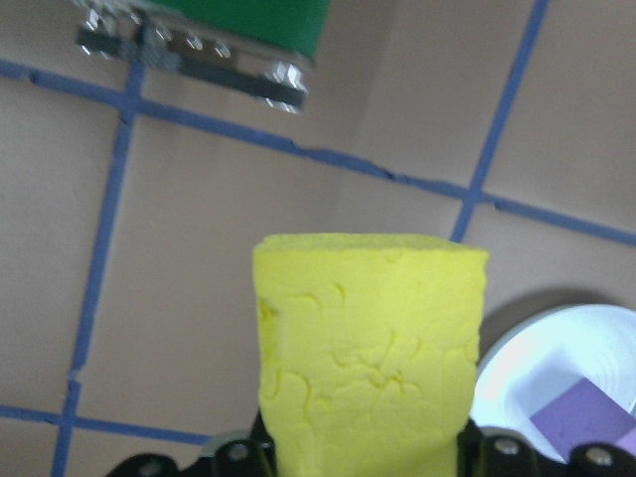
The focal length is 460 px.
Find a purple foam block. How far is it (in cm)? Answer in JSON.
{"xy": [581, 416], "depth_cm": 35.4}
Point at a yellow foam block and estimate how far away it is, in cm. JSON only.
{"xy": [370, 318], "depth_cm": 10.5}
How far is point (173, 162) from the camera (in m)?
0.304
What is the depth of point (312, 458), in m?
0.107
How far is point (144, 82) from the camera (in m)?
0.288
